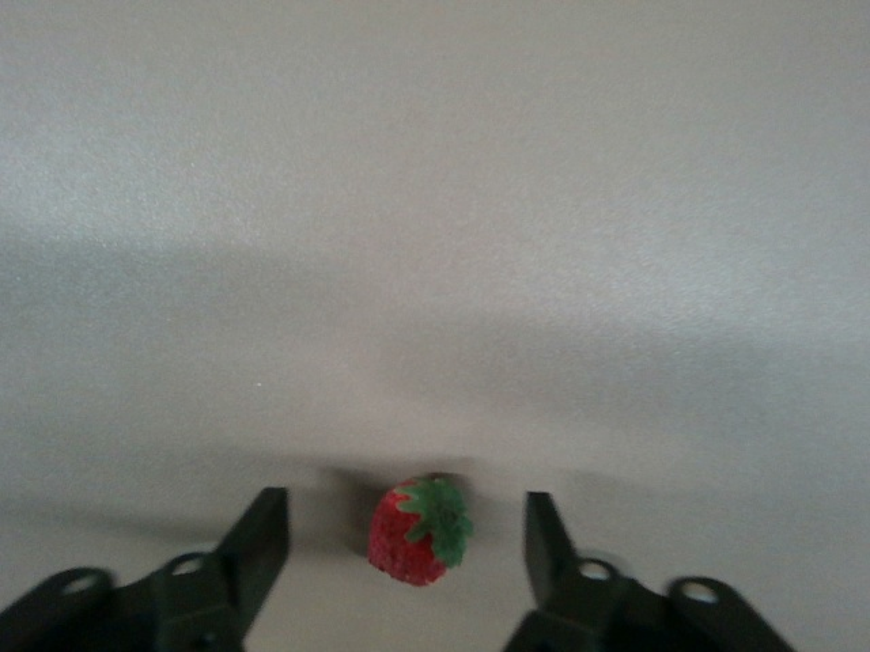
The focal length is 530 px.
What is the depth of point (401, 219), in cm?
17.0
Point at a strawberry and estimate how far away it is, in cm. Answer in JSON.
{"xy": [422, 526], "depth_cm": 15.9}
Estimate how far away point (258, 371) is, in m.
0.171
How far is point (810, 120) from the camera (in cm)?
17.6
